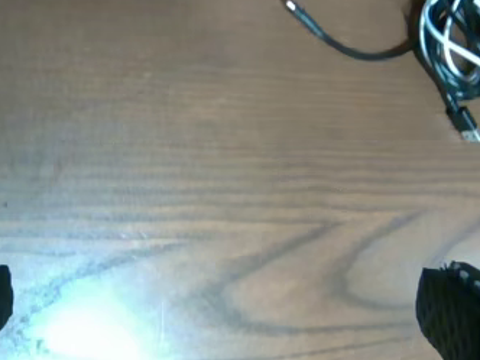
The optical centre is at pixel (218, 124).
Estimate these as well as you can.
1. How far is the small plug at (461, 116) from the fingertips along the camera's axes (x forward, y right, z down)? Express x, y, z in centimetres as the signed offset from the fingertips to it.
(26.6, 18.9, -4.0)
